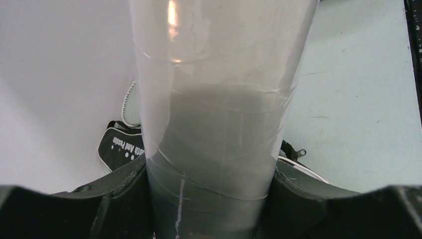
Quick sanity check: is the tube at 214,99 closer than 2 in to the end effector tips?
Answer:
Nope.
